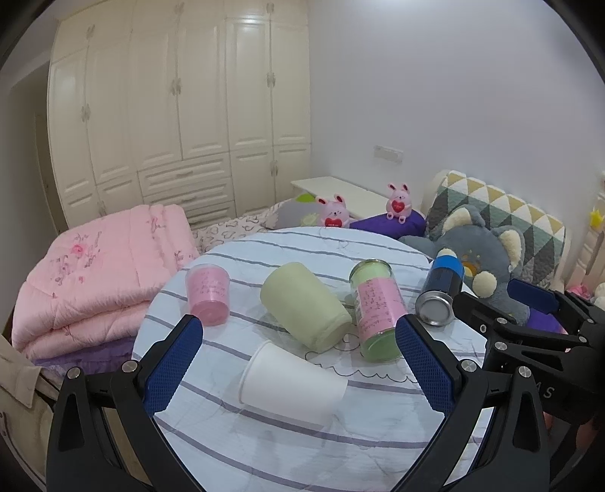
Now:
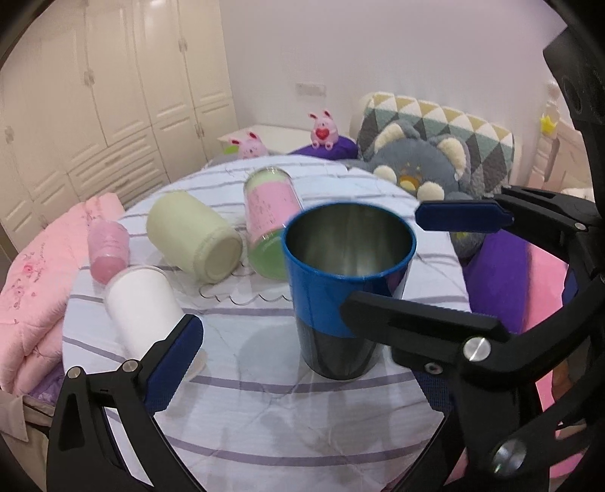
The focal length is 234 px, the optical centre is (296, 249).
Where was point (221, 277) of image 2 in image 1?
[326, 349]
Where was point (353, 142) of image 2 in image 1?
[423, 218]
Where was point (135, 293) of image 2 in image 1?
[270, 359]
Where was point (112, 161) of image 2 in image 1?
[184, 175]
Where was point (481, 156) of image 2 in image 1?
[534, 249]
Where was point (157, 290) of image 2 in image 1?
[288, 359]
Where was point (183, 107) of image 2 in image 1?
[262, 142]
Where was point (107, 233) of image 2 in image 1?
[214, 278]
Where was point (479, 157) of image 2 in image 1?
[532, 250]
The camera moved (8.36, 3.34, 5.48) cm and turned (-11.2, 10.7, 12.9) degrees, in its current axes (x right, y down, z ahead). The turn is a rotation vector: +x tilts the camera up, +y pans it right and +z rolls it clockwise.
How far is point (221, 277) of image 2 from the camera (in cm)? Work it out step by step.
In image 1: (326, 349)
Lens distortion: too large to triangulate
Depth by eye: about 23.0 cm
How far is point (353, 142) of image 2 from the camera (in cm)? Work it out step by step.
In image 1: (423, 218)
Lens distortion: too large to triangulate
Depth by eye: about 93.2 cm
